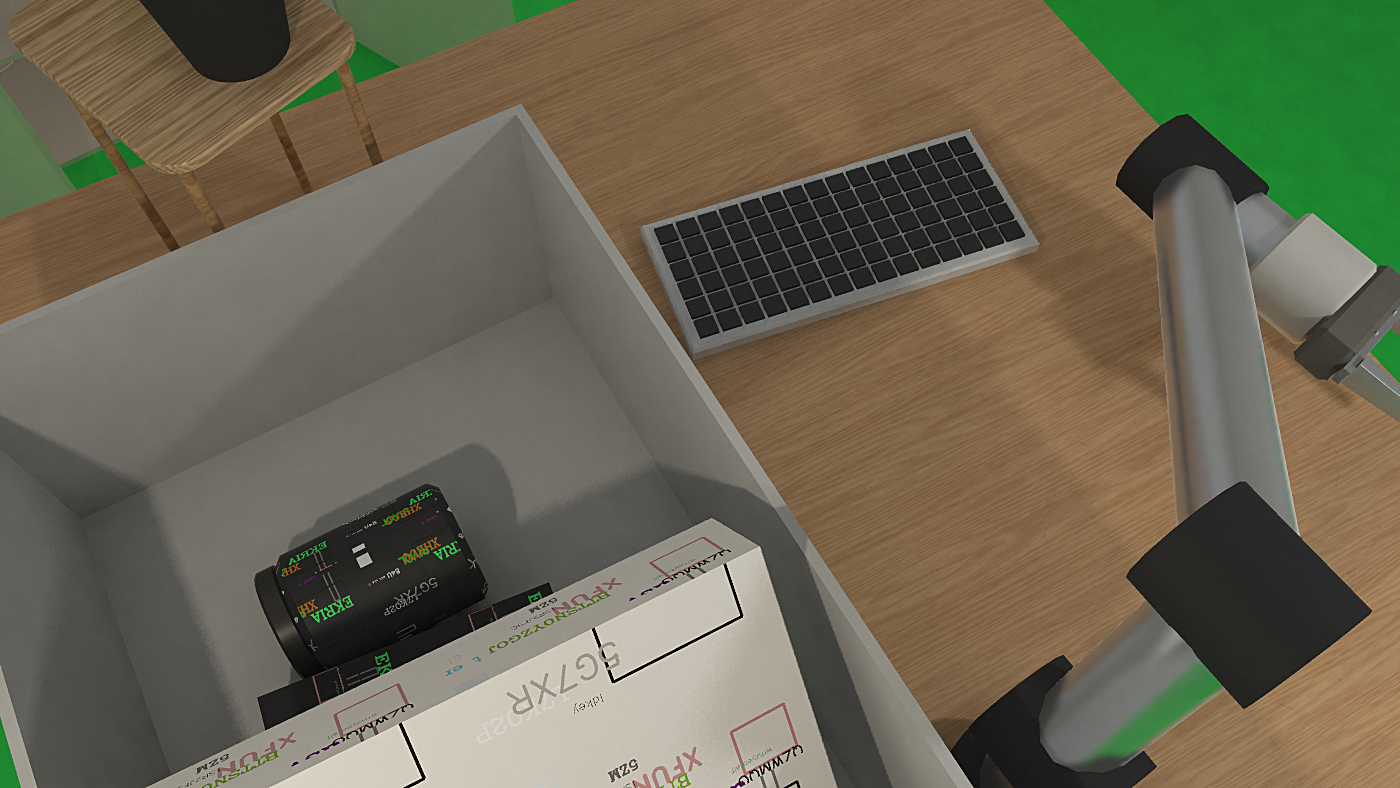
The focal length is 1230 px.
**Question:** need distance the keyboard @ <834, 242> to the jar @ <370, 582>
(Unit: centimetres)
**Answer:** 45.5

**Question:** How far back from the lens is the jar @ <370, 582> in centimetres?
**Answer:** 78.3

**Question:** Is the spot at <499, 679> less than 40 cm out from the lens?
**Answer:** No

**Question:** Which one's nearer, the spot at <196, 230> or the spot at <548, 222>?
**Answer:** spot at <548, 222>

**Question:** Which is farther away in this picture, the spot at <551, 18> or the spot at <561, 457>?
**Answer:** spot at <551, 18>

**Question:** The keyboard @ <834, 242> is how far from the camera in centimetres?
**Answer:** 99.6

